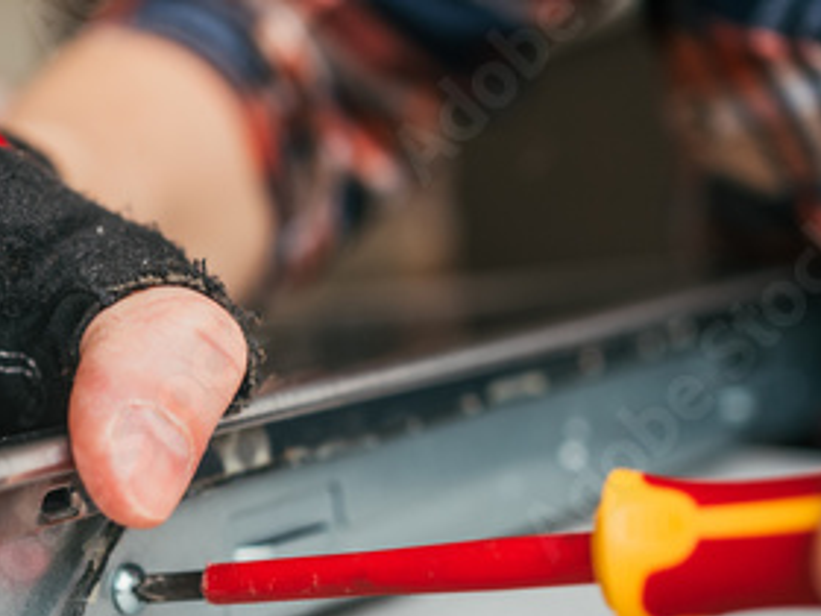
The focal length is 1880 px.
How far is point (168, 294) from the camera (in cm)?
38.1
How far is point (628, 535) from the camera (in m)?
0.319
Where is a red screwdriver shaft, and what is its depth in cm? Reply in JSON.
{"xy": [409, 570], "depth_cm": 34.7}
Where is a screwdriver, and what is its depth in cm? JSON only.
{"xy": [623, 558], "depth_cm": 31.9}
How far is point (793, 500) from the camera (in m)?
0.313
